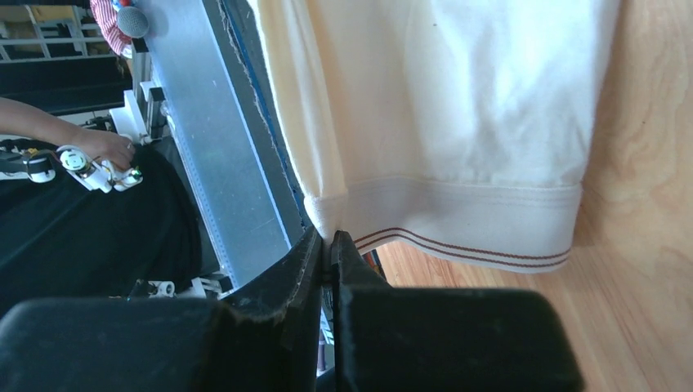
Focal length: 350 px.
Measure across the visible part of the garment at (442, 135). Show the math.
Physical size ~ 11.6 cm
Edge pixels: (283, 135), (591, 135)
Size in pixels = 591 - 283 = 308 px
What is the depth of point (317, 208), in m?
0.136
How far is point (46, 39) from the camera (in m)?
3.497
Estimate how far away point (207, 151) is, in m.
0.585
